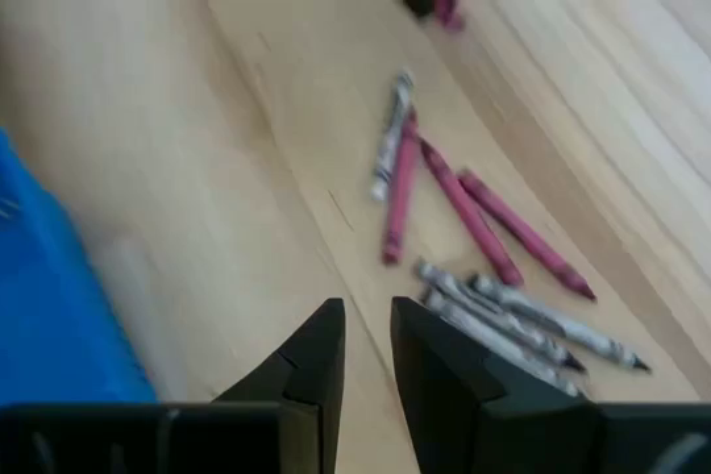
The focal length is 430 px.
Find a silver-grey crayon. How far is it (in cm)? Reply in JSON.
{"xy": [385, 162], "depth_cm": 22.8}
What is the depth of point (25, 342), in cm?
20.7
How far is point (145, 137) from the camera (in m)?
0.242
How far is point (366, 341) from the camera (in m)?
0.206
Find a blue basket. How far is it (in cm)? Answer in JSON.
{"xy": [40, 348], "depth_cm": 20.7}
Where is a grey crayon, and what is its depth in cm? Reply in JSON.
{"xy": [508, 296], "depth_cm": 20.4}
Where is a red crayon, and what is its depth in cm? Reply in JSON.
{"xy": [537, 248], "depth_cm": 21.5}
